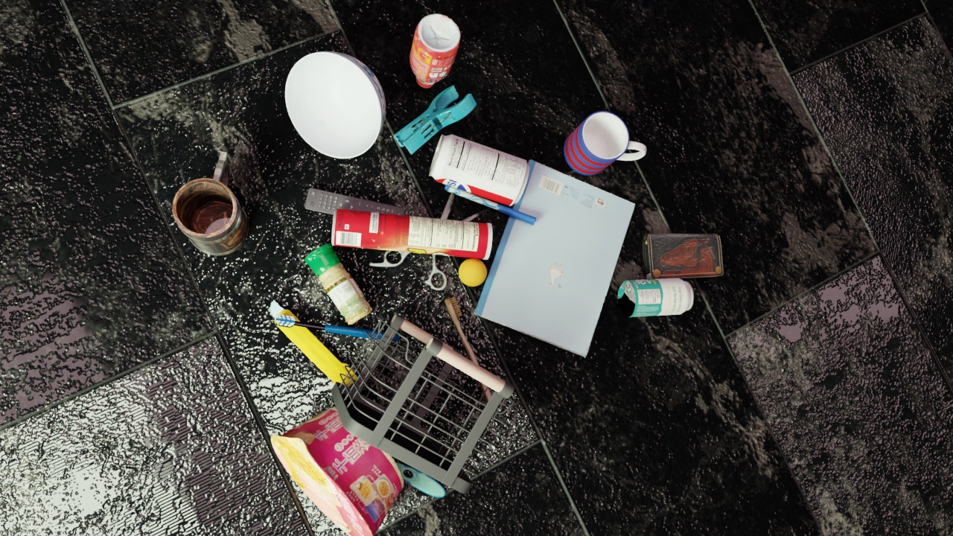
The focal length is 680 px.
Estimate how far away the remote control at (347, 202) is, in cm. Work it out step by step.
Opposite edges: (306, 193), (404, 214)
Actual size across the view ≈ 14.1 cm
Apparent size = √((404 - 306)² + (214 - 193)²) = 100 px
Depth = focal length · actual size / apparent size = 680 · 14.1 / 100 = 95.9 cm
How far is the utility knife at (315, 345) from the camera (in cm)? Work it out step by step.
Opposite edges: (269, 306), (351, 383)
Actual size across the view ≈ 15.1 cm
Apparent size = √((351 - 269)² + (383 - 306)²) = 112 px
Depth = focal length · actual size / apparent size = 680 · 15.1 / 112 = 91.7 cm
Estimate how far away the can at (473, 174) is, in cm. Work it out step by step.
Opposite edges: (433, 154), (526, 185)
Actual size across the view ≈ 14.0 cm
Apparent size = √((526 - 433)² + (185 - 154)²) = 98 px
Depth = focal length · actual size / apparent size = 680 · 14.0 / 98 = 97.1 cm
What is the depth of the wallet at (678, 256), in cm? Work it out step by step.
Opposite edges: (643, 254), (722, 254)
Actual size across the view ≈ 12.3 cm
Apparent size = 722 - 643 = 79 px
Depth = focal length · actual size / apparent size = 680 · 12.3 / 79 = 105.9 cm
